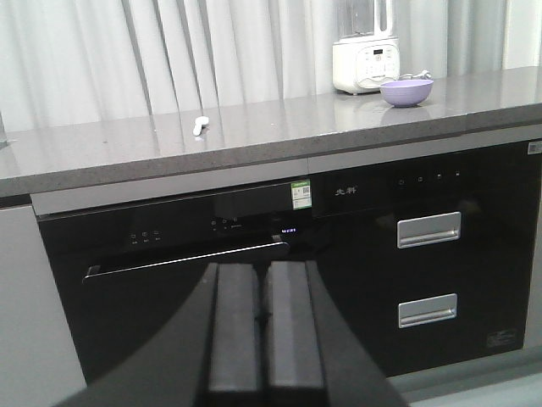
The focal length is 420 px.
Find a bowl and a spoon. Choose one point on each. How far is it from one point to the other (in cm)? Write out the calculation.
Bowl: pixel (406, 92), depth ≈ 106.4 cm
Spoon: pixel (201, 126), depth ≈ 110.3 cm
Offset in the image plane ≈ 53.1 cm
Depth offset = 110.3 - 106.4 = 3.9 cm
Straight-line distance = sqrt(offset in the image plane^2 + depth offset^2) = sqrt(53.1^2 + 3.9^2) = 53.2 cm
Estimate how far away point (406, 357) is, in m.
1.17
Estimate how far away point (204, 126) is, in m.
1.16
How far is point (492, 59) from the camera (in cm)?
160.4
